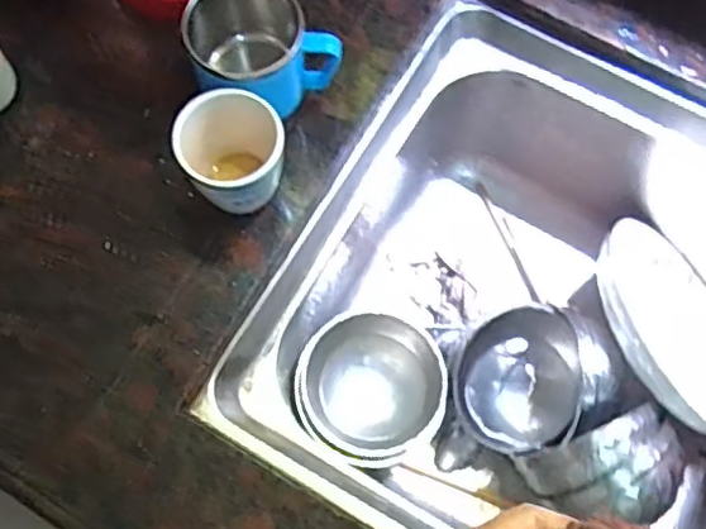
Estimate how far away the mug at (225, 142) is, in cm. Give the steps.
Edges: (232, 88), (232, 214)
True span ~ 8.9 cm
Span in the image = 214 - 88 = 126 px
Focal length ~ 750 px
Distance from the camera = focal length * true span / span in the image = 750 * 8.9 / 126 = 53.0 cm
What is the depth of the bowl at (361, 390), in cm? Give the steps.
Edges: (374, 312), (374, 469)
True span ~ 13.8 cm
Span in the image = 469 - 312 = 157 px
Distance from the camera = focal length * true span / span in the image = 750 * 13.8 / 157 = 65.9 cm
